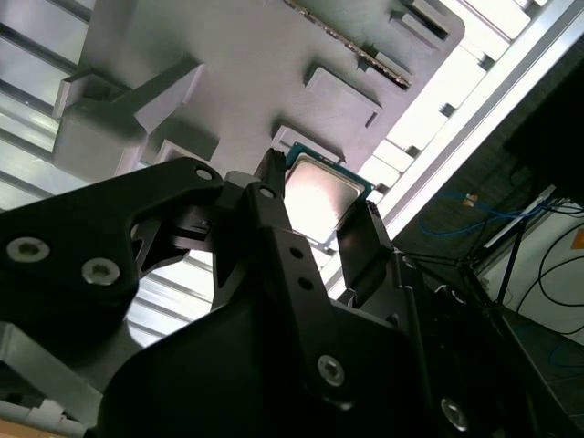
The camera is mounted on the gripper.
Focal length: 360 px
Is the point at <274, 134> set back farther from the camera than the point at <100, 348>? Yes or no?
Yes.
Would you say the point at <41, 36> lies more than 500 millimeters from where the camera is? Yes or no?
No.
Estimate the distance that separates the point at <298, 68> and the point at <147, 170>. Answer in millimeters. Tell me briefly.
About 185 millimeters, straight-line.
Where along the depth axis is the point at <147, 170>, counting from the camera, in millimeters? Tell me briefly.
About 98 millimeters.
